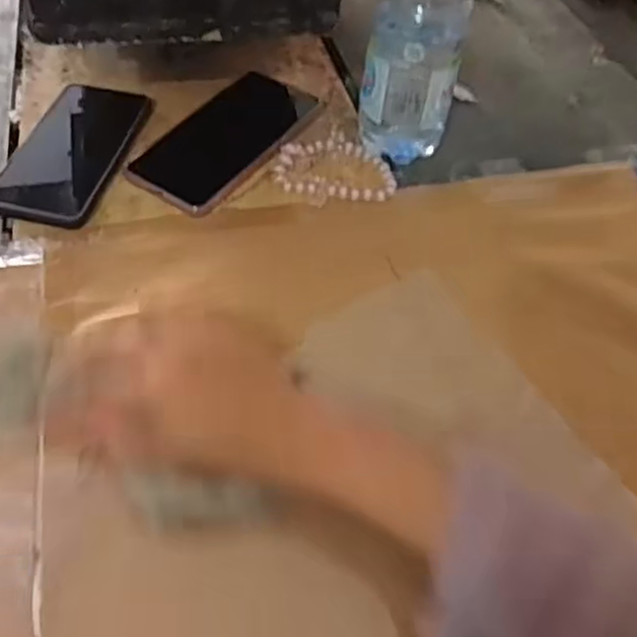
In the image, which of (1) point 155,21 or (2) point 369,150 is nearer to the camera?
(1) point 155,21

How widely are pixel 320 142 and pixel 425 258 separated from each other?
0.14m

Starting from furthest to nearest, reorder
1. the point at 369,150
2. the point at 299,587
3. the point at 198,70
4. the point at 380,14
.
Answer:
the point at 198,70
the point at 369,150
the point at 380,14
the point at 299,587

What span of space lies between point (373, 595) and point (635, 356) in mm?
229

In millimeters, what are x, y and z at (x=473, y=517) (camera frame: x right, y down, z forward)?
(62, 81, 308)

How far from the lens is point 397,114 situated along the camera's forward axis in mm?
506

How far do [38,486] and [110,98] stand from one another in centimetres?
37.0

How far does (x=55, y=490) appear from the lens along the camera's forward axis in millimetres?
356

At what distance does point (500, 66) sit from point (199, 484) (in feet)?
1.62

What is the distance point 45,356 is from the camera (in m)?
0.38

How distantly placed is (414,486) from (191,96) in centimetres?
39.7

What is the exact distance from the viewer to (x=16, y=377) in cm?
37.4

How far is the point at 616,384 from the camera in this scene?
0.45 metres

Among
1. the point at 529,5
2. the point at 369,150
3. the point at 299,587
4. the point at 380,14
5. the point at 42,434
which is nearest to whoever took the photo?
the point at 299,587

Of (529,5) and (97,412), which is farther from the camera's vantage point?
(529,5)

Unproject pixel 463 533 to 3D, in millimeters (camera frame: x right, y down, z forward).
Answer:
(58, 88, 310)

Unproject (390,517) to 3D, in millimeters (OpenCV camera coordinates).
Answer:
(30, 87, 327)

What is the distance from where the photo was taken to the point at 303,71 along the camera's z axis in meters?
0.61

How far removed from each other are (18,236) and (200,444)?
0.22 metres

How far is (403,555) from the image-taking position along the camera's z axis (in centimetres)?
32.5

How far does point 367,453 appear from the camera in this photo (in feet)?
1.10

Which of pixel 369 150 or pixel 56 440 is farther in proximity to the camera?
pixel 369 150

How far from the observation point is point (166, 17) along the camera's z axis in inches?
16.67
